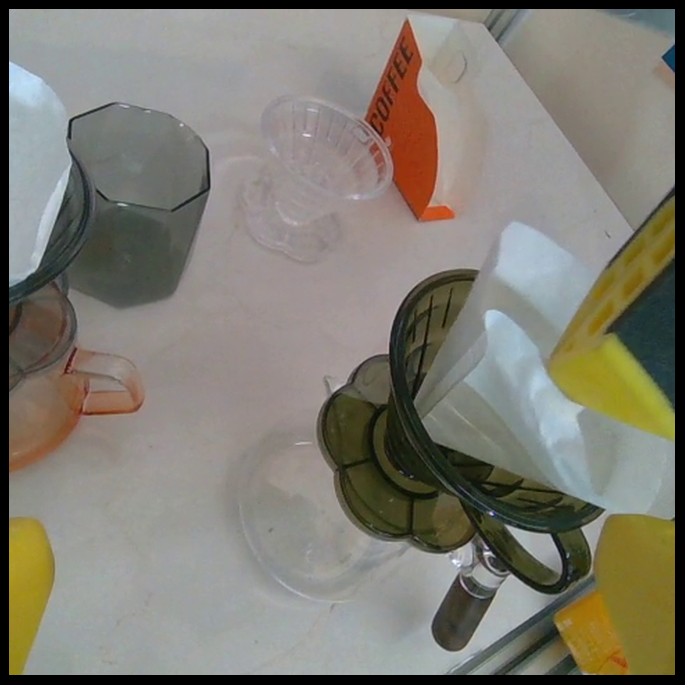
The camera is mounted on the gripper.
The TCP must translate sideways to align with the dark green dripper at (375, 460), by 2.6 cm right.
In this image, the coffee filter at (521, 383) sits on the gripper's right.
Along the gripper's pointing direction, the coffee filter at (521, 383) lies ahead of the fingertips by 7.6 cm.
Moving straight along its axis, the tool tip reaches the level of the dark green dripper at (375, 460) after 13.1 cm.
